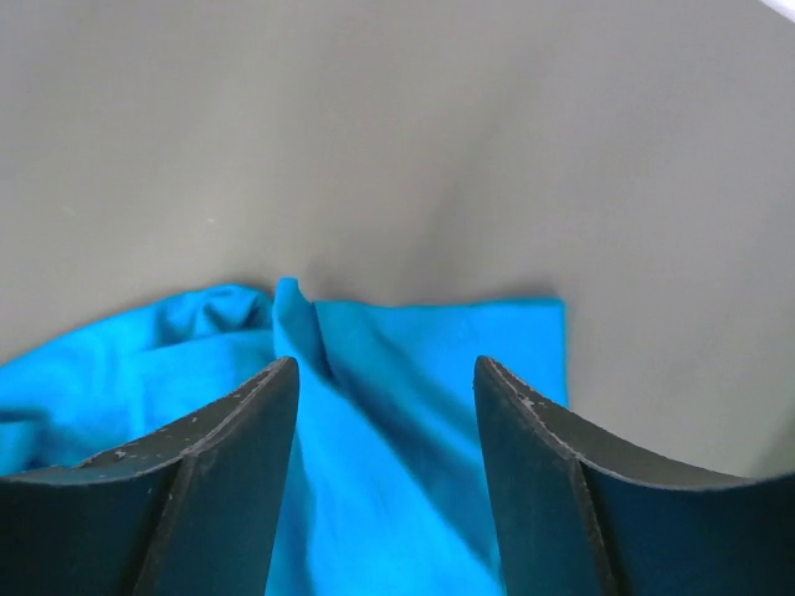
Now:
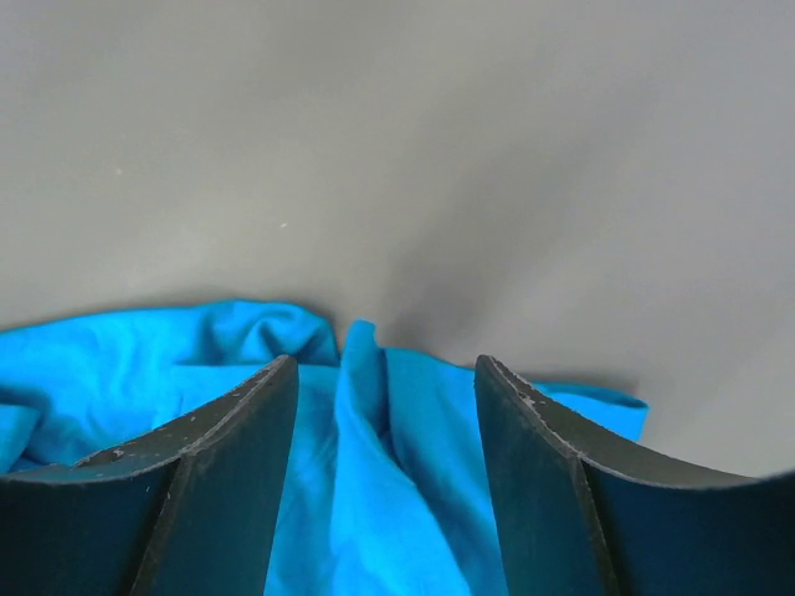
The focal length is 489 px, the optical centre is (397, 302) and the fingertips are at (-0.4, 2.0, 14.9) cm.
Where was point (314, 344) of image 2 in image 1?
[259, 316]
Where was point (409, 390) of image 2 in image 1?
[342, 331]
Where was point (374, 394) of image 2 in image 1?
[309, 339]
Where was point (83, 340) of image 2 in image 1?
[65, 355]
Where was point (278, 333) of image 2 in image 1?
[221, 309]
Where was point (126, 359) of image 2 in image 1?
[101, 362]
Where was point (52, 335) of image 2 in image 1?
[41, 357]
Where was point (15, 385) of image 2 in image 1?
[17, 406]
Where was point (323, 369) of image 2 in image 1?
[267, 332]
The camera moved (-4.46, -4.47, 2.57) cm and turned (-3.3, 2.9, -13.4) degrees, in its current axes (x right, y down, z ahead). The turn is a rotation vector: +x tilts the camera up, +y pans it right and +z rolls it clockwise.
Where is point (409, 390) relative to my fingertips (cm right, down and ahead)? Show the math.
Same point in image 1: (342, 331)
Lens distortion: small
With the camera's turn undone = (342, 331) rotated by (3.3, -2.9, 13.4) degrees = (315, 287)
Shift in y = 287 - 390 = -103 px
Pixels from centre = 287 - 302 = -15 px
Depth = (focal length * move down - pixels from centre * move ahead) / shift = (489 * (-4.47) - (-15) * 2.57) / (-103) = (-2185.83 - (-38.55)) / (-103) = -2147.28 / (-103) = 20.8 cm
Right of the camera = (x - centre x) * depth / focal length = (409 - 397) * 20.8 / 489 = 0.5 cm
Down from the camera = (y - centre y) * depth / focal length = (390 - 302) * 20.8 / 489 = 3.7 cm
From the fingertips = (right, down, depth) - fingertips = (0.5, 3.7, 20.8) - (-0.4, 2.0, 14.9) = (0.9, 1.7, 5.9) cm
Is that point where the fingertips would close? no
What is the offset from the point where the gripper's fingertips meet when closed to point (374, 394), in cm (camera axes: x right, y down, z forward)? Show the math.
Same point in image 1: (309, 339)
Lens distortion: small
With the camera's turn undone = (309, 339) rotated by (3.3, -2.9, 13.4) degrees = (281, 287)
Shift in y = 287 - 394 = -107 px
Pixels from centre = 287 - 302 = -15 px
Depth = (focal length * move down - pixels from centre * move ahead) / shift = (489 * (-4.47) - (-15) * 2.57) / (-107) = (-2185.83 - (-38.55)) / (-107) = -2147.28 / (-107) = 20.1 cm
Right of the camera = (x - centre x) * depth / focal length = (374 - 397) * 20.1 / 489 = -0.9 cm
Down from the camera = (y - centre y) * depth / focal length = (394 - 302) * 20.1 / 489 = 3.8 cm
From the fingertips = (right, down, depth) - fingertips = (-0.9, 3.8, 20.1) - (-0.4, 2.0, 14.9) = (-0.5, 1.8, 5.2) cm
Is that point where the fingertips would close? no
